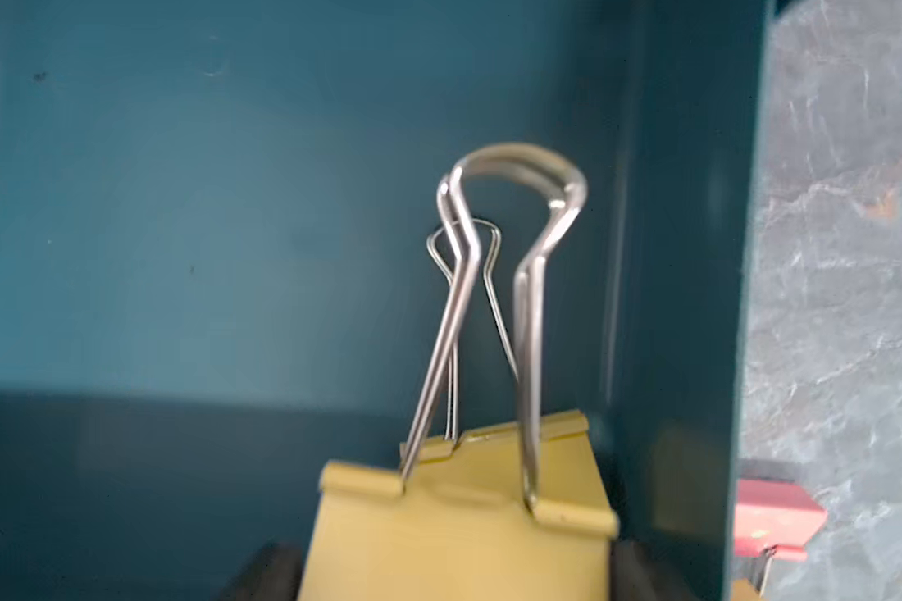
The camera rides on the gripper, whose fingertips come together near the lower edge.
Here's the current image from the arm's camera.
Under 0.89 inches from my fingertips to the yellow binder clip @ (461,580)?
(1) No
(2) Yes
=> (2)
